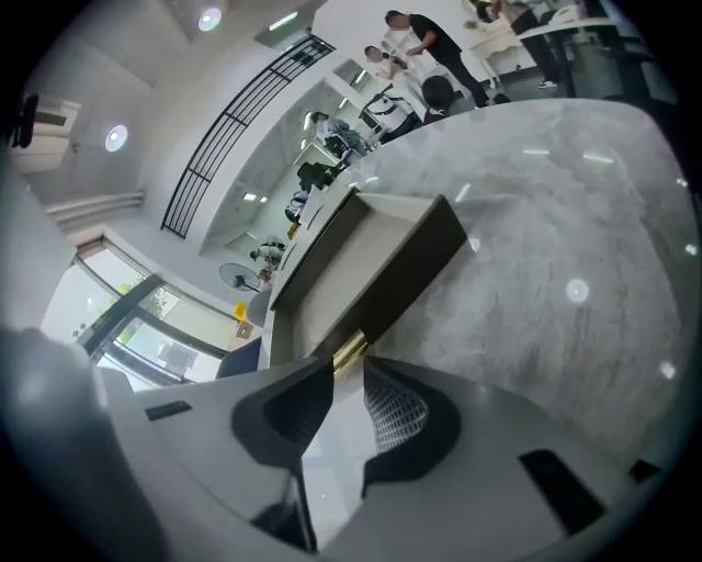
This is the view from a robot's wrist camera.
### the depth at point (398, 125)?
2.54 metres

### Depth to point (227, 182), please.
2.72 metres

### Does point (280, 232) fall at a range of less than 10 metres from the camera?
Yes

